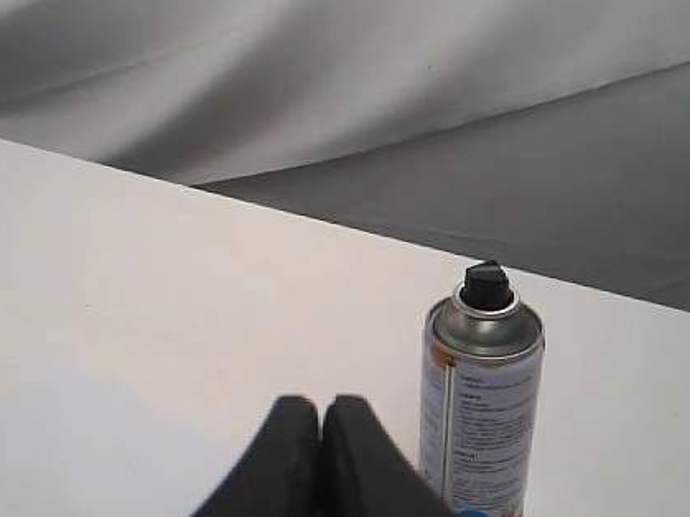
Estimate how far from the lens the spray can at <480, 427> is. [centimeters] 42.4
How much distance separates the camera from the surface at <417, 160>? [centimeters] 109.8
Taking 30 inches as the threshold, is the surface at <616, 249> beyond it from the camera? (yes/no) Yes
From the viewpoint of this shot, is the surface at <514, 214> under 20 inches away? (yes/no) No
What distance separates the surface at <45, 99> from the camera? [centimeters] 125.6
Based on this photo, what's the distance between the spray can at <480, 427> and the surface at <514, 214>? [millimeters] 693
